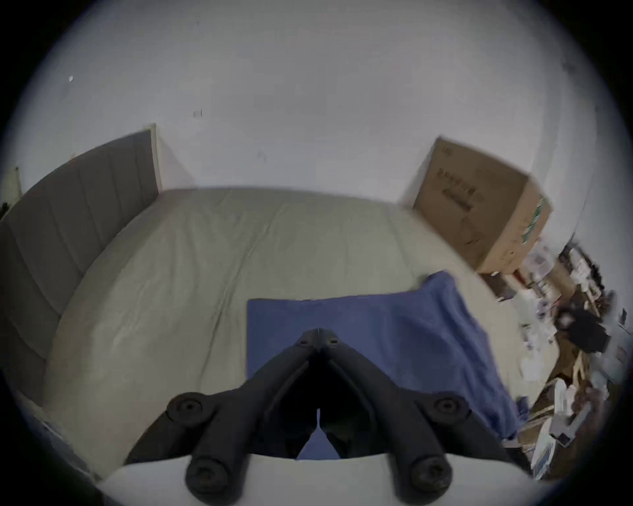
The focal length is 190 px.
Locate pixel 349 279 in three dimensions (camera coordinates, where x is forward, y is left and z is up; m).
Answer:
(0.471, -0.084, -0.066)

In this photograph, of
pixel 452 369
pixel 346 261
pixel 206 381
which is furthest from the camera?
pixel 346 261

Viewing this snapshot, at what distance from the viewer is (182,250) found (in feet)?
1.48

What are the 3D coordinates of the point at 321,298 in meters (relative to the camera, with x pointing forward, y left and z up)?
(0.410, -0.011, -0.101)

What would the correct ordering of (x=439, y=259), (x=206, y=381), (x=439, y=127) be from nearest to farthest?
1. (x=206, y=381)
2. (x=439, y=259)
3. (x=439, y=127)

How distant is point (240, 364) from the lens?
0.27m

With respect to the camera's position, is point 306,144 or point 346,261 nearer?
point 346,261

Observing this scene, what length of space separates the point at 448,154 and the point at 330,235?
0.81 m

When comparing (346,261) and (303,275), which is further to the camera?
(346,261)

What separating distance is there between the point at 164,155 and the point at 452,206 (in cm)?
149.5

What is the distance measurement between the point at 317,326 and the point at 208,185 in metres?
0.89

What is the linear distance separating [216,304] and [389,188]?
1010 millimetres

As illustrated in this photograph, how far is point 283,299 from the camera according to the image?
39.0 cm

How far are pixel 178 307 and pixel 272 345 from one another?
221mm

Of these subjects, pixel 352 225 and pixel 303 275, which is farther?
pixel 352 225

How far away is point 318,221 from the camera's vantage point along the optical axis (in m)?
0.69

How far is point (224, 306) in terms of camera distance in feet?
1.14

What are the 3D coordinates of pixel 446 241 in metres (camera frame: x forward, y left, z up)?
(0.779, -0.634, 0.059)

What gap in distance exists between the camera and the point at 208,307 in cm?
33.8

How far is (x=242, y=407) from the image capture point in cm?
4.5

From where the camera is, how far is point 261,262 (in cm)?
47.1

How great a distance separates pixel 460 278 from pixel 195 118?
4.336 feet

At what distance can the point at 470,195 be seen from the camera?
2.097 ft
